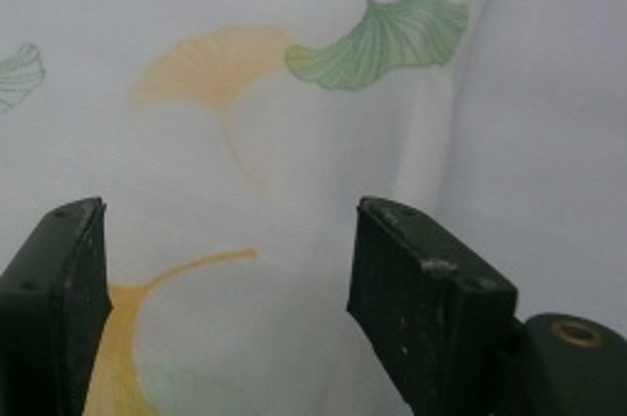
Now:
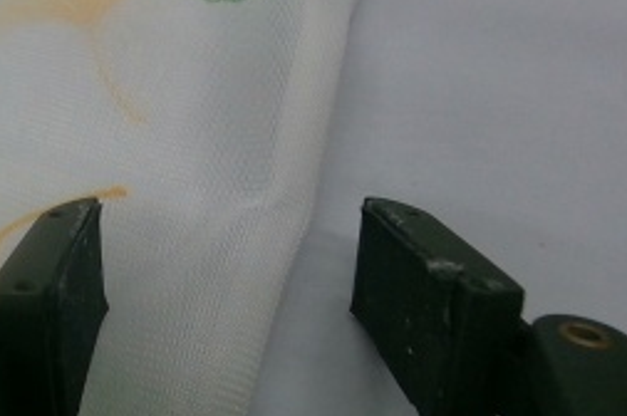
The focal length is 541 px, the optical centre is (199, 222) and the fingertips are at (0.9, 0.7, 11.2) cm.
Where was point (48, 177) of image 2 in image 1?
[189, 235]
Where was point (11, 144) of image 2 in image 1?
[155, 205]
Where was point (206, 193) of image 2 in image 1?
[325, 258]
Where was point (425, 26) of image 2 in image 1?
[517, 124]
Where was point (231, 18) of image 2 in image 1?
[346, 106]
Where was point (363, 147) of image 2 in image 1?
[463, 222]
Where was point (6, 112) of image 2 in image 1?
[150, 177]
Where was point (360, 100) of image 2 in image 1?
[461, 184]
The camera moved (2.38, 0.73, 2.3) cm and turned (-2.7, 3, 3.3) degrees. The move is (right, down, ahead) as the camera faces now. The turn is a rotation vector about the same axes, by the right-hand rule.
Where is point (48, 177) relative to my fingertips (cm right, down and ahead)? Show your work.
In image 1: (189, 235)
Lens distortion: small
Without the rotation = (189, 235) rotated by (2.7, -3, -3.3) degrees = (161, 211)
Parallax in x = 161 − 48 = 113 px
Pixels from centre = 161 − 199 = -38 px
Depth = (focal length × move right − pixels from centre × move ahead) ÷ parallax = (541 × 2.38 − (-38) × 2.3) ÷ 113 = (1287.58 − (-87.4)) ÷ 113 = 1374.98 ÷ 113 = 12.2 cm
Right of the camera = (x − centre x) × depth ÷ focal length = (48 − 199) × 12.2 ÷ 541 = -3.4 cm
Down from the camera = (y − centre y) × depth ÷ focal length = (177 − 222) × 12.2 ÷ 541 = -1.0 cm
From the fingertips = (right, down, depth) − fingertips = (-3.4, -1.0, 12.2) − (0.9, 0.7, 11.2) = (-4.3, -1.7, 1.0) cm
If I closed now, would that point be between the fingertips? maybe
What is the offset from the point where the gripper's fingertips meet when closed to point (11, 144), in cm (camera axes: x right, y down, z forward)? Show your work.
In image 1: (155, 205)
Lens distortion: small
Without the rotation = (155, 205) rotated by (2.7, -3, -3.3) degrees = (125, 183)
Parallax in x = 125 − 11 = 114 px
Pixels from centre = 125 − 199 = -74 px
Depth = (focal length × move right − pixels from centre × move ahead) ÷ parallax = (541 × 2.38 − (-74) × 2.3) ÷ 114 = (1287.58 − (-170.2)) ÷ 114 = 1457.78 ÷ 114 = 12.8 cm
Right of the camera = (x − centre x) × depth ÷ focal length = (11 − 199) × 12.8 ÷ 541 = -4.4 cm
Down from the camera = (y − centre y) × depth ÷ focal length = (144 − 222) × 12.8 ÷ 541 = -1.8 cm
From the fingertips = (right, down, depth) − fingertips = (-4.4, -1.8, 12.8) − (0.9, 0.7, 11.2) = (-5.3, -2.5, 1.6) cm
If I closed now, would that point be between the fingertips? no
